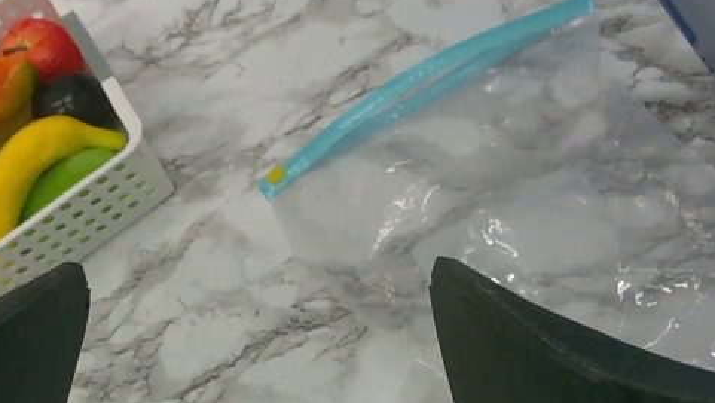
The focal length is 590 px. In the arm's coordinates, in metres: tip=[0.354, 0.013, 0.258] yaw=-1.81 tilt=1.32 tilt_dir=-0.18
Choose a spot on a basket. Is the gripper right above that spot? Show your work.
Basket: at (70, 217)
Going straight down, the gripper lands at: (370, 391)
Gap right in the picture ≈ -0.187 m
Gap up in the picture ≈ 0.114 m
Picture right, in the arm's axes = (cos(yaw), sin(yaw)) = (cos(-1.81), sin(-1.81)) = (-0.237, -0.972)
Picture up, in the arm's axes = (-sin(yaw), cos(yaw)) = (0.972, -0.237)
Move = gap right * picture right + gap up * picture up = -0.187 * (-0.237, -0.972) + 0.114 * (0.972, -0.237) = (0.155, 0.155) m
Target = tip + move = (0.354, 0.013) + (0.155, 0.155) = (0.509, 0.168) m
Distance to move = sqrt(0.155^2 + 0.155^2) = 0.219 m
Lined up (within 0.02 m)? 0.219 >= 0.02, so no
